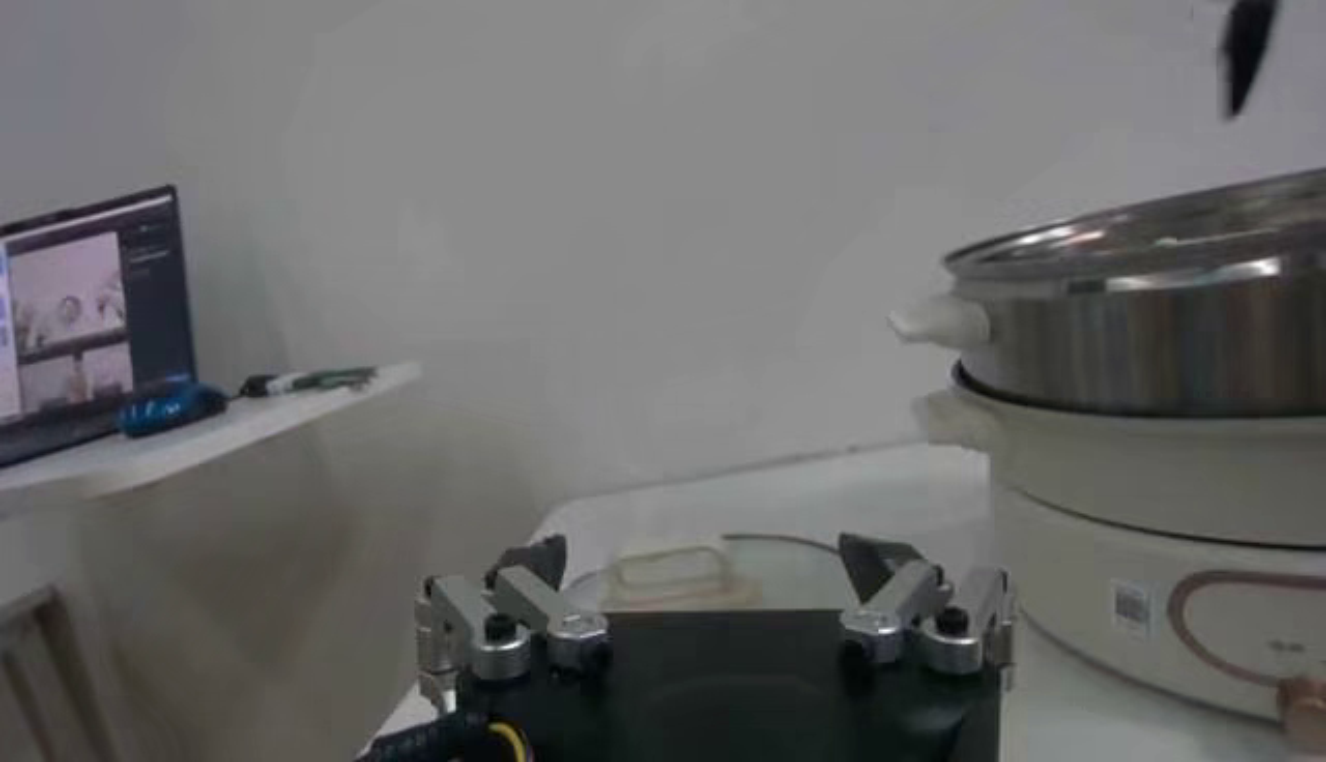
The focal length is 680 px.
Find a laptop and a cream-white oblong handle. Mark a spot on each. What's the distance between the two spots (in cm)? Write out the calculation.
Laptop: pixel (94, 295), depth ≈ 75.3 cm
Cream-white oblong handle: pixel (945, 321), depth ≈ 37.2 cm
Gap in the image plane ≈ 79.8 cm
Depth gap = 75.3 − 37.2 = 38.1 cm
Total distance = √(gap in the image plane² + depth gap²) = √(79.8² + 38.1²) = 88.4 cm
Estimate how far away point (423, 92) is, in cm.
76.1
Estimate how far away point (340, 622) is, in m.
0.929
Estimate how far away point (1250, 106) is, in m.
0.642
